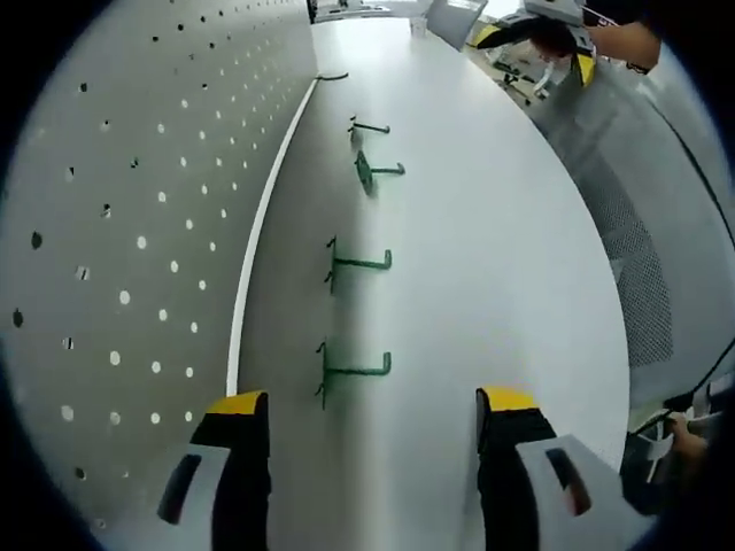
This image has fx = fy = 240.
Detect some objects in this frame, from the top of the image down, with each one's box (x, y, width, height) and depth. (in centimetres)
1. green metal hook: [355, 149, 50, 47], 19.6 cm
2. green metal hook: [324, 236, 69, 58], 17.2 cm
3. green metal hook: [315, 339, 77, 71], 14.7 cm

